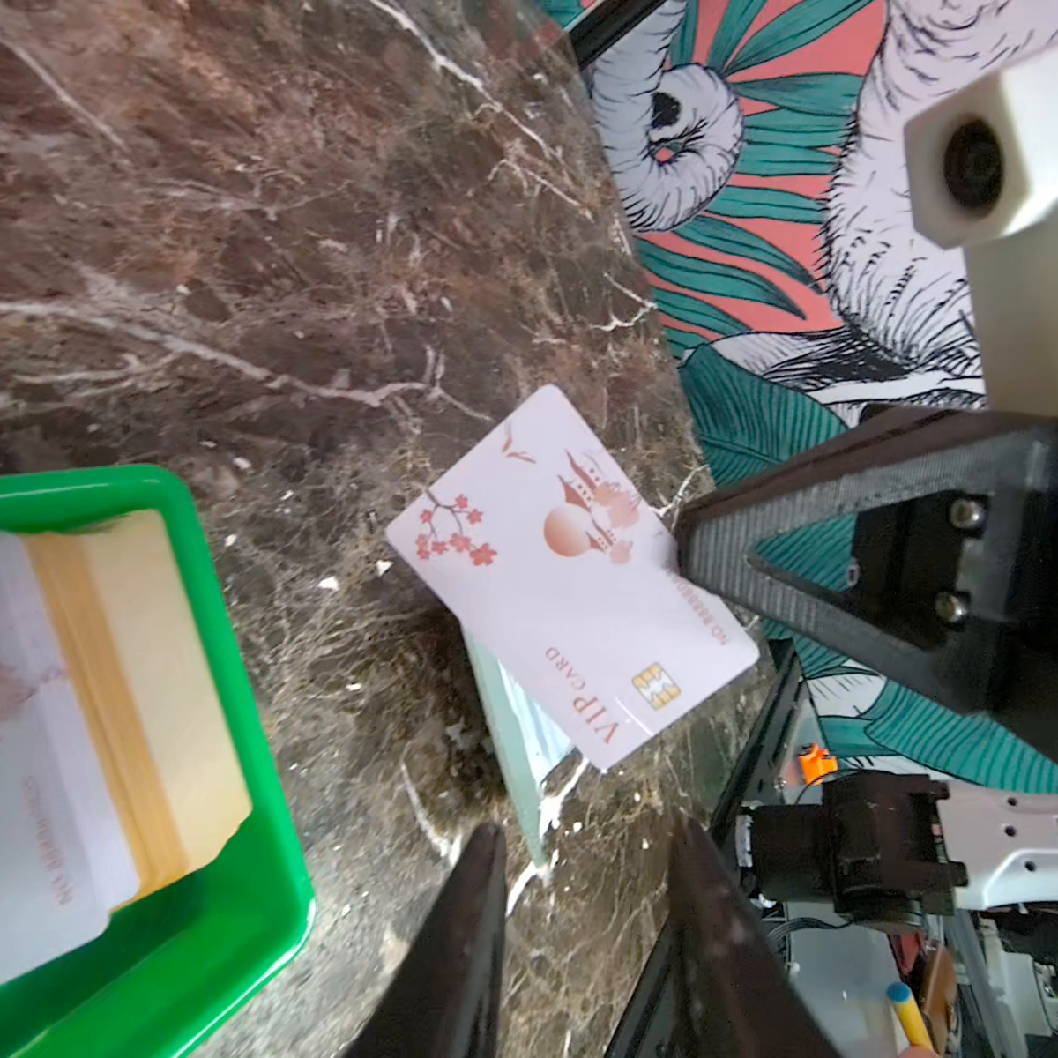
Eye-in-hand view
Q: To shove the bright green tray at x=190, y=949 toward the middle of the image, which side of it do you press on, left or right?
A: left
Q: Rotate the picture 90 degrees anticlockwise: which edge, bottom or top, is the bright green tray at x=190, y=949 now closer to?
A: bottom
